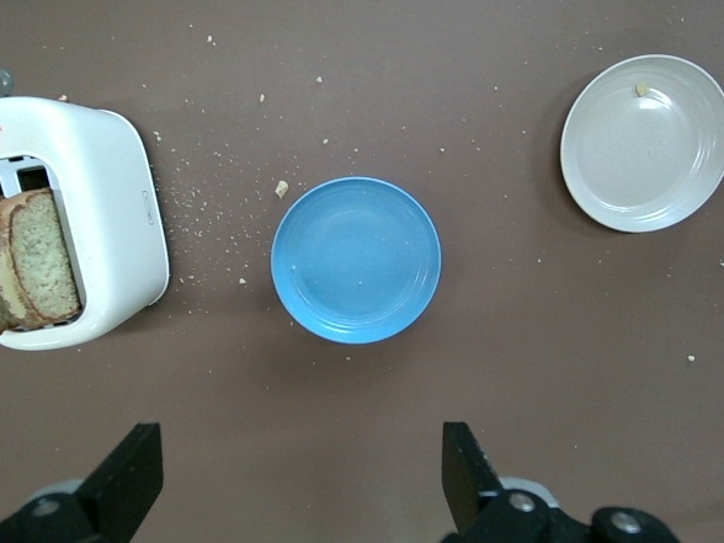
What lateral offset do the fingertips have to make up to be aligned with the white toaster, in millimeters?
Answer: 266mm to the left
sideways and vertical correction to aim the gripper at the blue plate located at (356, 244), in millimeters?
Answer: 36mm to the right / 36mm up
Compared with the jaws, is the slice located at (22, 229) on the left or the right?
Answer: Left
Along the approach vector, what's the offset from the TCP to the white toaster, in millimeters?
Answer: Around 242mm
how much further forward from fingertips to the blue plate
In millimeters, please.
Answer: Around 413mm
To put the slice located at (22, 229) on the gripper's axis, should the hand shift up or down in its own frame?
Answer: Up
